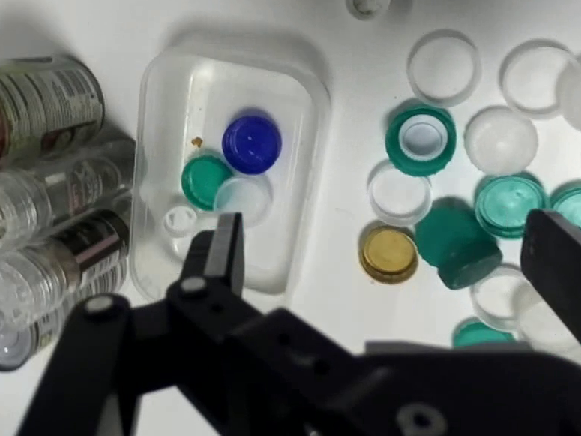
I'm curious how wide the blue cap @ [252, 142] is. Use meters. about 0.04 m
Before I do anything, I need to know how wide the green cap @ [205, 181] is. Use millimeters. about 28 mm
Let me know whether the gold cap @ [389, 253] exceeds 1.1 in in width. yes
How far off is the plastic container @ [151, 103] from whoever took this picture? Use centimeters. about 37 cm
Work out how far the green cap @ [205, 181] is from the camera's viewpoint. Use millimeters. about 365 mm
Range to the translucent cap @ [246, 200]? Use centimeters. about 37 cm
